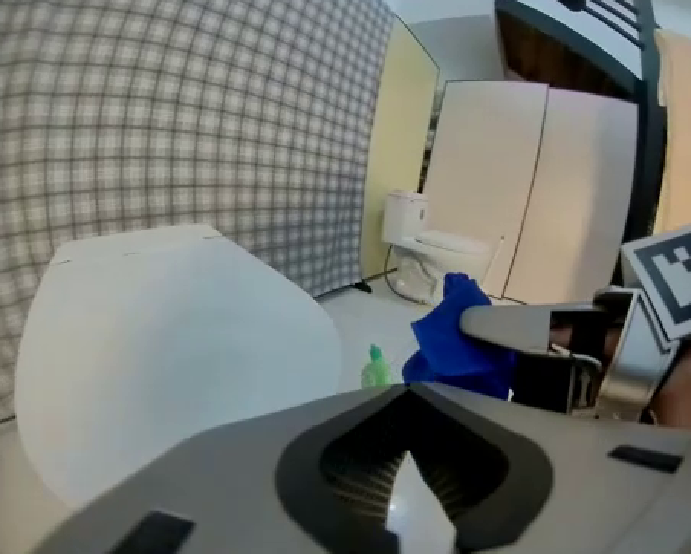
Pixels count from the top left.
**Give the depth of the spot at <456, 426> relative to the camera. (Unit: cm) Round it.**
6 centimetres from the camera.

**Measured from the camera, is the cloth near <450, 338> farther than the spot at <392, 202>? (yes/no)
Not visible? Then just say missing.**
No

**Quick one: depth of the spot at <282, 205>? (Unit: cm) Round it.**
Roughly 93 centimetres from the viewpoint.

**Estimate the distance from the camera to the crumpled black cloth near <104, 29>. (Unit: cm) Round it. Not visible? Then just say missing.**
missing

